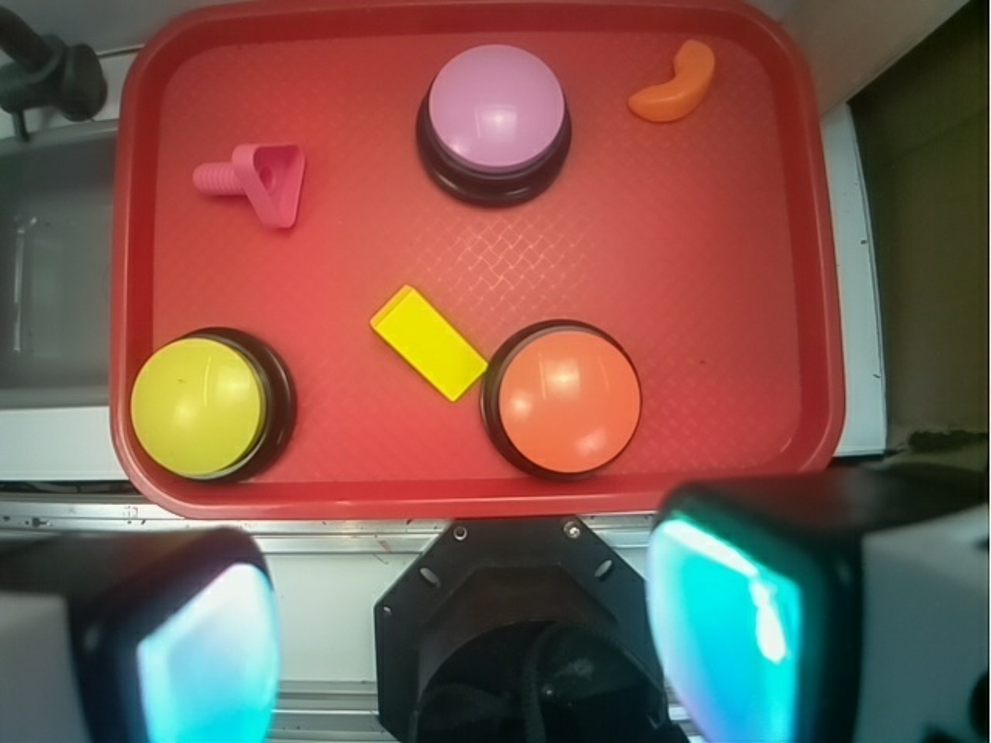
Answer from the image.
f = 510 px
In the comparison between the red tray and the yellow button near 200,407, the closer to the camera is the yellow button.
The estimated length of the yellow wedge is 7 cm.
The hot-pink toy bolt appears at a camera distance of 27 cm.
Measured from the camera, the pink button near 496,119 is 27 cm away.
